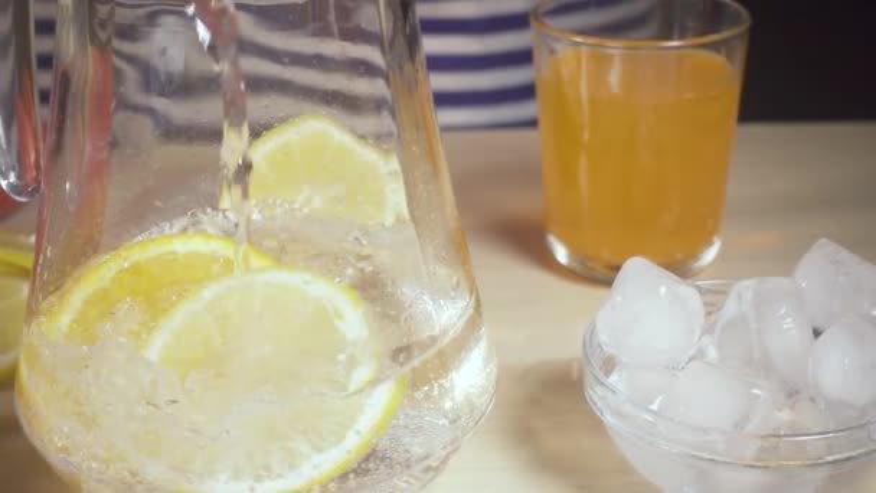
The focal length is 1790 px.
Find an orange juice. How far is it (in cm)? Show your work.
Location: (636, 152)
Opposite edges: (615, 267), (644, 51)
Span in the image = √((644 − 615)² + (267 − 51)²) = 218 px
Physical span ≈ 7.4 cm
Distance from the camera = focal length × physical span / span in the image = 1790 × 7.4 / 218 = 60.8 cm
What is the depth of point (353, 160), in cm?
48.8
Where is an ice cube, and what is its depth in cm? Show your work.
Location: (783, 327)
Opposite edges: (768, 278), (800, 387)
Span in the image = √((800 − 768)² + (387 − 278)²) = 114 px
Physical span ≈ 3.3 cm
Distance from the camera = focal length × physical span / span in the image = 1790 × 3.3 / 114 = 51.8 cm
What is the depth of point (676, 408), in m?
0.49
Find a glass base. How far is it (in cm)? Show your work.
Location: (613, 268)
Opposite edges: (553, 257), (711, 263)
Span in the image = √((711 − 553)² + (263 − 257)²) = 158 px
Physical span ≈ 5.5 cm
Distance from the camera = focal length × physical span / span in the image = 1790 × 5.5 / 158 = 62.3 cm
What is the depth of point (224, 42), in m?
0.47
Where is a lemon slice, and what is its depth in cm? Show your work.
Location: (141, 286)
Opposite edges: (43, 326), (251, 248)
Span in the image = √((251 − 43)² + (326 − 248)²) = 222 px
Physical span ≈ 6.1 cm
Distance from the camera = focal length × physical span / span in the image = 1790 × 6.1 / 222 = 49.2 cm
